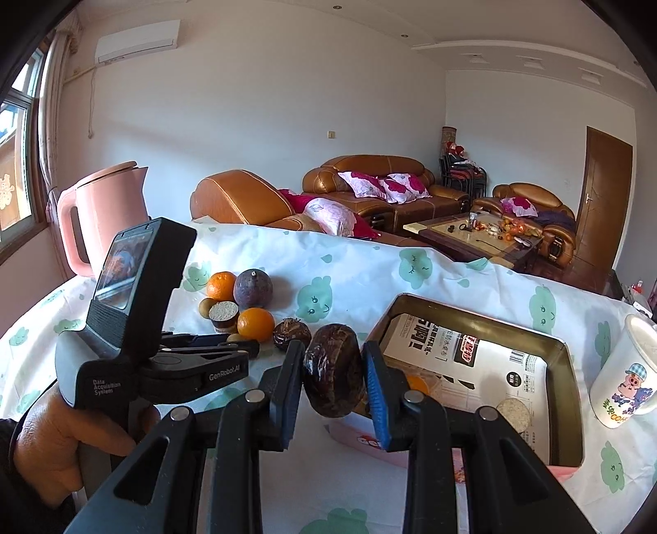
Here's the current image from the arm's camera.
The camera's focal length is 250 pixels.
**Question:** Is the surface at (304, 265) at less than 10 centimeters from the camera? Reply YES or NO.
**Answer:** NO

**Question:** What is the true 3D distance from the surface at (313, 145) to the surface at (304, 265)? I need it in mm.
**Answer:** about 2654 millimeters

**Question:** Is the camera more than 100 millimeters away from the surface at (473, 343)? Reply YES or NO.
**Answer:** YES

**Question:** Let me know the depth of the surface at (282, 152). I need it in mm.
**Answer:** about 2341 millimeters

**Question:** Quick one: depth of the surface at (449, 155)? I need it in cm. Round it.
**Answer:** about 340 centimeters

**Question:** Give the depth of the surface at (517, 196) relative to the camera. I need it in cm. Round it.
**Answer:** about 273 centimeters

